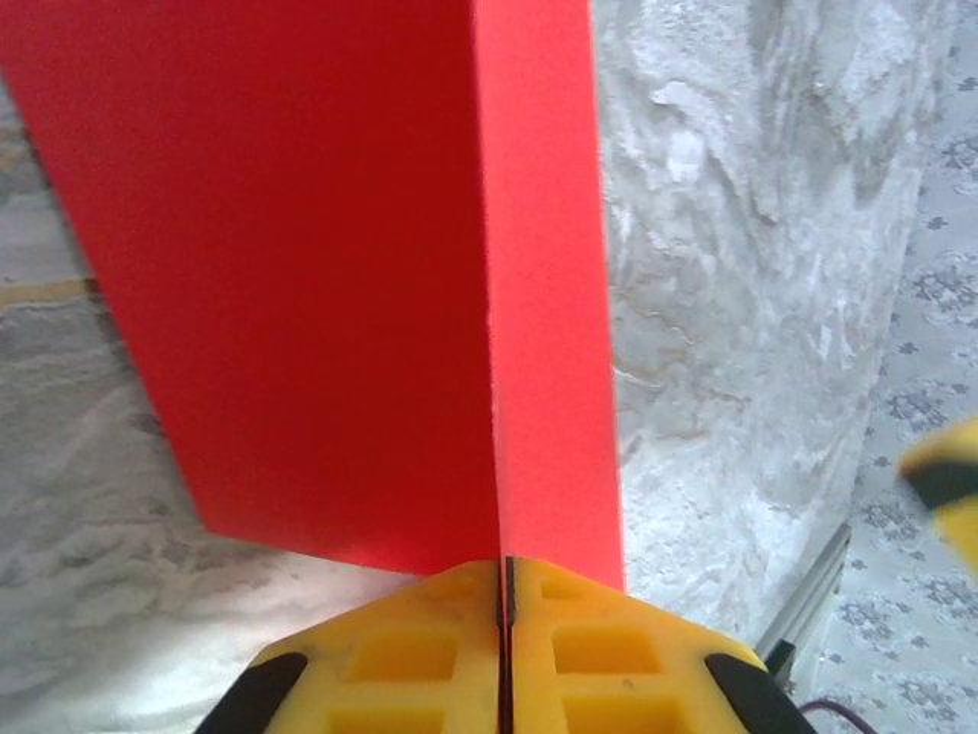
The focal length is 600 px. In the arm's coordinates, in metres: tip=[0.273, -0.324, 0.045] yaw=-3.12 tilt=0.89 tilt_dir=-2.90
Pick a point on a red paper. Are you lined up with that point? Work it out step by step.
Red paper: pixel (294, 282)
Going straight down, the gripper lands at: (374, 525)
Gap right in the picture ≈ -0.025 m
Gap up in the picture ≈ 0.050 m
Picture right, in the arm's axes = (cos(yaw), sin(yaw)) = (cos(-3.12), sin(-3.12)) = (-1.000, -0.022)
Picture up, in the arm's axes = (-sin(yaw), cos(yaw)) = (0.022, -1.000)
Move = gap right · picture right + gap up · picture up = -0.025 · (-1.000, -0.022) + 0.050 · (0.022, -1.000) = (0.026, -0.049) m
Target = tip + move = (0.273, -0.324) + (0.026, -0.049) = (0.299, -0.373) m
Length of the move = √(0.026² + (-0.049)²) = 0.055 m
Lined up (within 0.02 m)? 0.055 ≥ 0.02, so no
